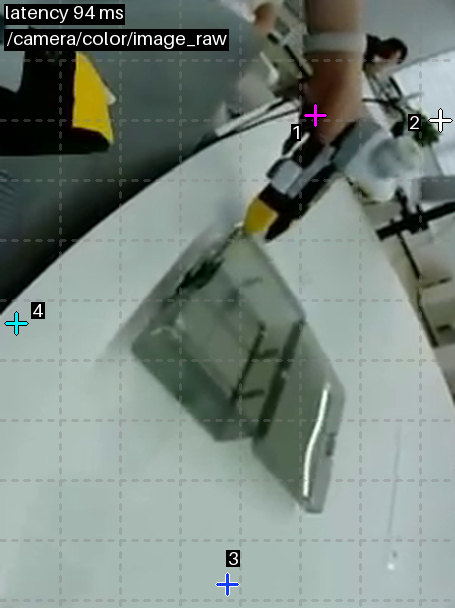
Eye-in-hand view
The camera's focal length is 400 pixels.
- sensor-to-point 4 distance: 0.224 metres
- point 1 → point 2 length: 4.900 metres
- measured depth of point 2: 4.078 metres
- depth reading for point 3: 0.260 metres
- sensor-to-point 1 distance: 0.375 metres
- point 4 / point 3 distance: 0.246 metres
